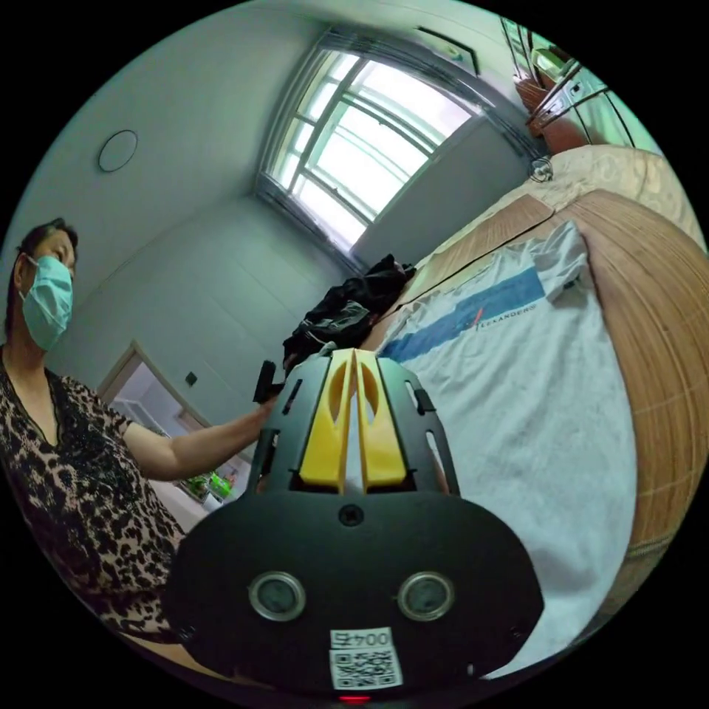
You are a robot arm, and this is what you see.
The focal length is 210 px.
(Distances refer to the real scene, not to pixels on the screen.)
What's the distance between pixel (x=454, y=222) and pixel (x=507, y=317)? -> Looks like 1.99 metres.
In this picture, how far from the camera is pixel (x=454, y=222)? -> Close to 1.64 metres.
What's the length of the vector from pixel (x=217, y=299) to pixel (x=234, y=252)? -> About 0.72 metres, straight-line.
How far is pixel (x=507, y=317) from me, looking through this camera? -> Around 0.30 metres.
